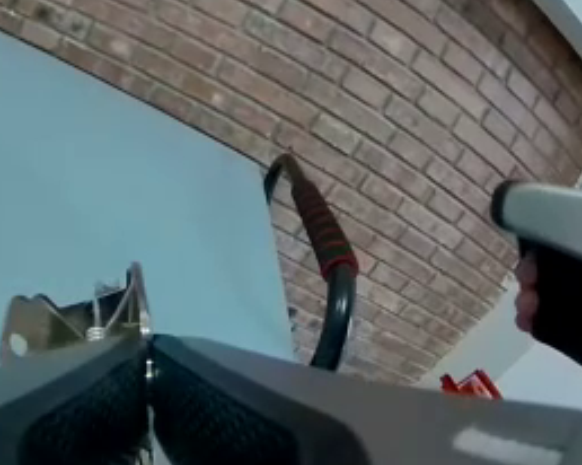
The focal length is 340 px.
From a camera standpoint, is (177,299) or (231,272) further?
(231,272)

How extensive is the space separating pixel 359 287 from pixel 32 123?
891 millimetres

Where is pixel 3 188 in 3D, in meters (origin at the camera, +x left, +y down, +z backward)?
(0.237, -0.030, -0.215)

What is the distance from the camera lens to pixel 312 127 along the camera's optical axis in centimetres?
76.3

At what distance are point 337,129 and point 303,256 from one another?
0.329m

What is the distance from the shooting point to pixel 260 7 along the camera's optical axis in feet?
2.033

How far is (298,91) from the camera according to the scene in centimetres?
71.9

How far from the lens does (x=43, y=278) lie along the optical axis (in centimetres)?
19.0

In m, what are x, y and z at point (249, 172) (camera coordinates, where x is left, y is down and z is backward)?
(0.079, -0.118, -0.678)

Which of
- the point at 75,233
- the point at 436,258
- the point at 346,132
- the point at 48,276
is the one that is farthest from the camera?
the point at 436,258

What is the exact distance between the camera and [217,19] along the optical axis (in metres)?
0.612

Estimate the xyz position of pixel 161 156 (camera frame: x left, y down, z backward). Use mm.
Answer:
(191, -113, -480)

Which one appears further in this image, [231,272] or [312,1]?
[312,1]

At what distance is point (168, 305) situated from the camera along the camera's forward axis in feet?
0.849

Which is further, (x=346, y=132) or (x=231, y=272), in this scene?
(x=346, y=132)

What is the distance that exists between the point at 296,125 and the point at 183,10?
1.150 ft

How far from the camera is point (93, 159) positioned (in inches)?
13.77

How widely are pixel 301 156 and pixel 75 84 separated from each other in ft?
1.694

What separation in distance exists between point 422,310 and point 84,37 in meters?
1.171

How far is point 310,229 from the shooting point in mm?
404

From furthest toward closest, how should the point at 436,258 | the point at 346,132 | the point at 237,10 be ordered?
the point at 436,258
the point at 346,132
the point at 237,10

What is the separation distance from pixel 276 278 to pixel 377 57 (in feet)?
1.852

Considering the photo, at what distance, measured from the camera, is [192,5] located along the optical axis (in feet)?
1.928
